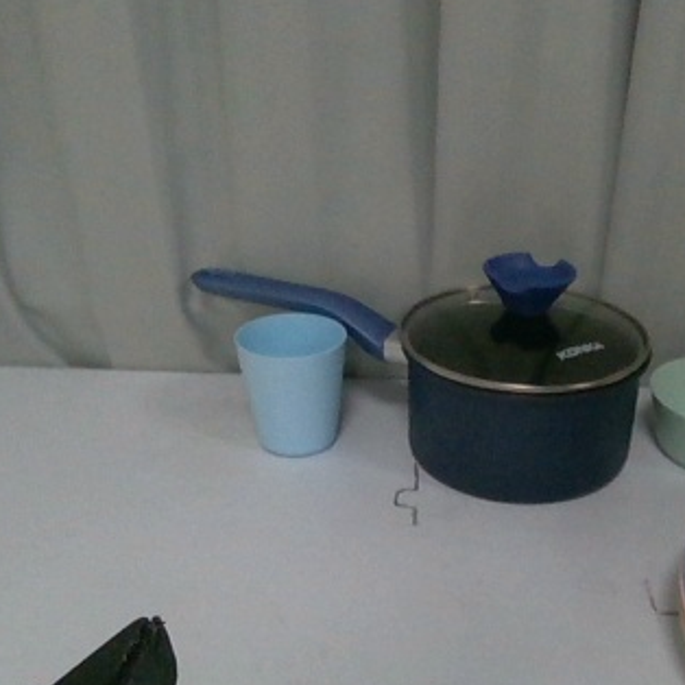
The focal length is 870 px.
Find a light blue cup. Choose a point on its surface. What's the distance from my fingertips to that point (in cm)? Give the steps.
Where the fingertips would meet: at (505, 627), depth ≈ 10.2 cm
Light blue cup: at (286, 350), depth ≈ 62.7 cm
Ahead = object depth - fingertip depth = 62.7 - 10.2 = 52.5 cm
Right of the fingertips ≈ -11.1 cm
Down from the fingertips ≈ -8.9 cm
Distance = sqrt(ahead^2 + right^2 + down^2) = sqrt(52.5^2 + (-11.1)^2 + (-8.9)^2) = 54.4 cm
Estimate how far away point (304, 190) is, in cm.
62.0
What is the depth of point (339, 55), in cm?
56.9
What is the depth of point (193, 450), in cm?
62.6
